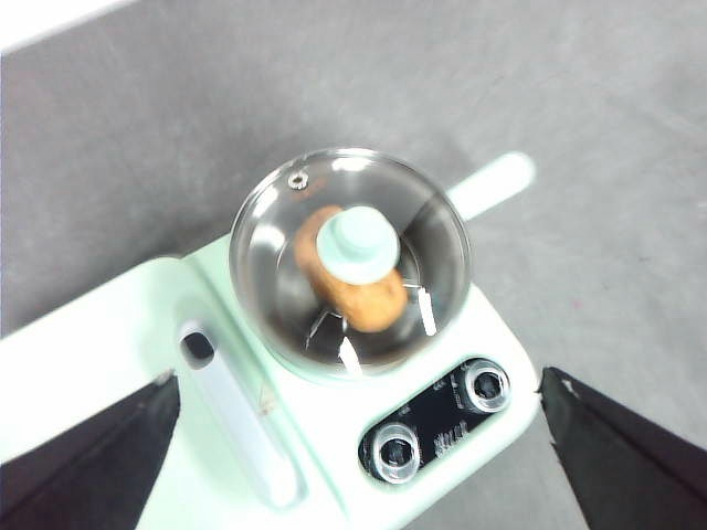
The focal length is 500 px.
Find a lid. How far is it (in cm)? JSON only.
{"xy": [349, 258], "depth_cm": 28.9}
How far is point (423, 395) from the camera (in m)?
0.378
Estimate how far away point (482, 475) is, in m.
0.424
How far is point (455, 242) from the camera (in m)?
0.328
